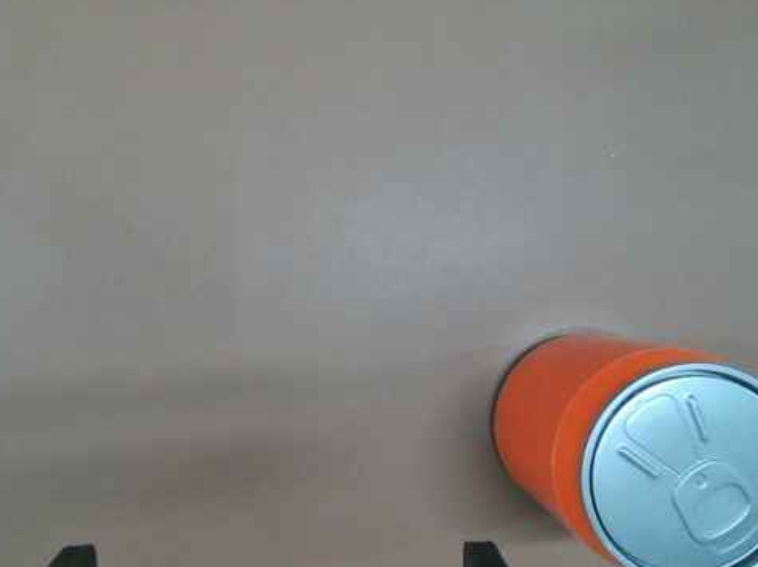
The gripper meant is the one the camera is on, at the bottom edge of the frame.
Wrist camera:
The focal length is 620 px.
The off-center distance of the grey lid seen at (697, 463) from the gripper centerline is 28.2cm right.
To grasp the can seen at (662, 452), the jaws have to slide right.
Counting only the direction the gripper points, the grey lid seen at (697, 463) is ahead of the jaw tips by 26.8cm.
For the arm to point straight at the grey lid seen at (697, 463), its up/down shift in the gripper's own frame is 7.1cm down.
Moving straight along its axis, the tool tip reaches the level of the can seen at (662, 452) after 27.0cm.
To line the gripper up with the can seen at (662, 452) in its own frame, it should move 25.7cm right and 6.3cm down.
